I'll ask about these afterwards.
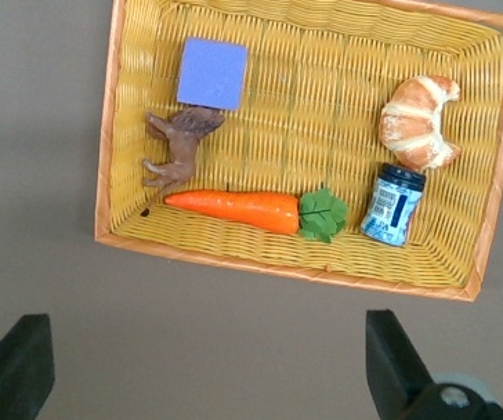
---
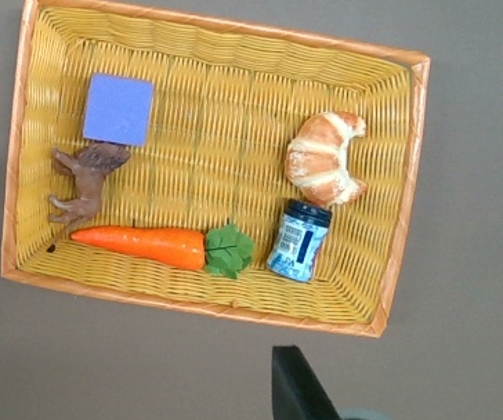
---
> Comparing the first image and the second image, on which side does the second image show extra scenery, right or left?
Right.
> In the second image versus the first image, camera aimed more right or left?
Right.
